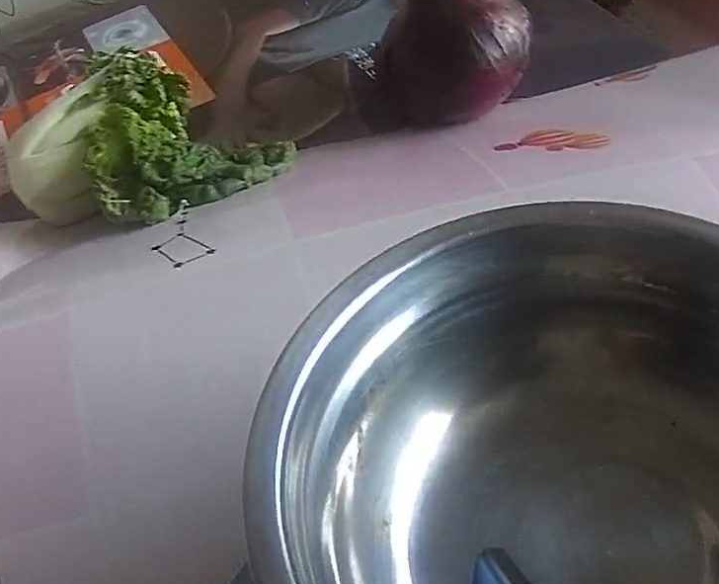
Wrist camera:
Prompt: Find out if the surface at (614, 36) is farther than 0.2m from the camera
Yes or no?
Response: Yes

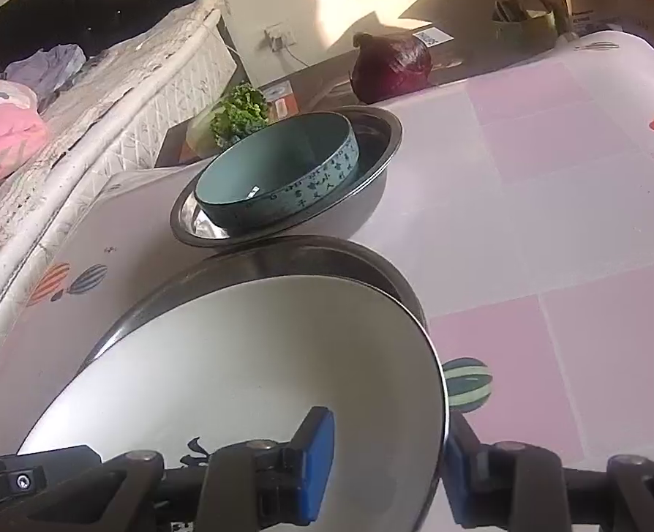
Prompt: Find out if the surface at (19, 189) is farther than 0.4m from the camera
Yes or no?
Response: Yes

